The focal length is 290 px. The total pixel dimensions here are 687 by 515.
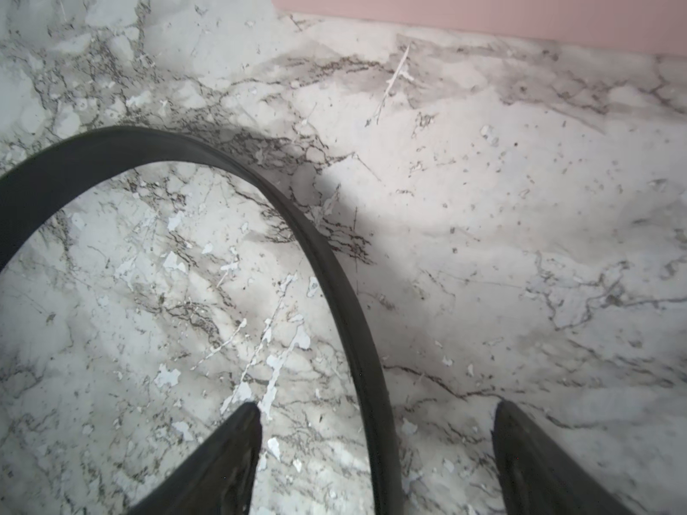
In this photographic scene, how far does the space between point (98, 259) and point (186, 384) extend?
10.3 cm

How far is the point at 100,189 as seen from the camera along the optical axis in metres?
0.213

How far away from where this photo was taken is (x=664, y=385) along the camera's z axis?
3.88 inches

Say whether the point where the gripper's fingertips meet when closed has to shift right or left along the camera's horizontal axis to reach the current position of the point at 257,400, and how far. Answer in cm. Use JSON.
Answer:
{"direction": "left", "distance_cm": 5.1}

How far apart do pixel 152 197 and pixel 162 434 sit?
0.428ft

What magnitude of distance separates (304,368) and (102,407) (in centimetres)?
12.5

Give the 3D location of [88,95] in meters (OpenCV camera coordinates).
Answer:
(-0.192, -0.114, 0.236)

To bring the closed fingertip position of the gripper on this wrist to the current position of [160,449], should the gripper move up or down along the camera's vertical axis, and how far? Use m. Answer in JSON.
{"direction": "down", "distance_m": 0.044}

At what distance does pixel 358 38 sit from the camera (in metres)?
0.170

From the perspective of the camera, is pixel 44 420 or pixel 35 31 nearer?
pixel 44 420

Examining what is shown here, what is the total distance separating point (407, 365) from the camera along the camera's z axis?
0.424 feet

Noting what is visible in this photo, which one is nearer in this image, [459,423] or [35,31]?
[459,423]

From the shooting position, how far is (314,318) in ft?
0.484

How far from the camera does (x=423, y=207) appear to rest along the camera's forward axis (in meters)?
0.140

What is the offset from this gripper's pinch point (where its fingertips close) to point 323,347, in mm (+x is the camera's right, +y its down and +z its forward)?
(-18, -9, 48)

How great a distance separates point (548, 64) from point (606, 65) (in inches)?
0.98

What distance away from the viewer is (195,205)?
184 millimetres

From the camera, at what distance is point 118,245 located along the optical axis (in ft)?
0.648

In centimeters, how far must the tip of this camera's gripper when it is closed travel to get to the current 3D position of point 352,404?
4.2

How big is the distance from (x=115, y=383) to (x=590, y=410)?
238 mm

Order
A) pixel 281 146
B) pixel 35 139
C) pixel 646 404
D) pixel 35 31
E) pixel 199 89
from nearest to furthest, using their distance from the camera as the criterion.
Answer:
1. pixel 646 404
2. pixel 281 146
3. pixel 199 89
4. pixel 35 139
5. pixel 35 31

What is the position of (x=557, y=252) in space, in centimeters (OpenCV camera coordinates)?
(9.4, -0.2, 11.8)

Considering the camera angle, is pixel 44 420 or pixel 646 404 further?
pixel 44 420

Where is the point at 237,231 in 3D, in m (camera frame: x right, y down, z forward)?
(-0.060, -0.014, 0.172)

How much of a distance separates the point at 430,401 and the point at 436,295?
4.3 cm

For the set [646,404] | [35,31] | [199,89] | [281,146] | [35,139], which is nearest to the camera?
[646,404]

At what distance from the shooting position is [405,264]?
0.138m
